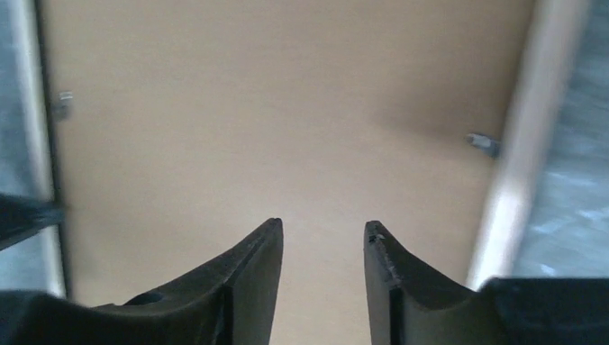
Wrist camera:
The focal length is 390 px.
Tell me how far into the scene pixel (337,290) sits, measured from the camera. Give it in meters. Roughly is fine. Number only.

0.25

Depth reading at pixel (355,187) (meters)? Roughly is fine. Number only.

0.23

how far pixel (66,29) from pixel (337,290)
Give it in meters. Roughly is fine. Number only.

0.27

How far back from the lens is pixel (66,29) (meters)? Roughly is fine. Number only.

0.30

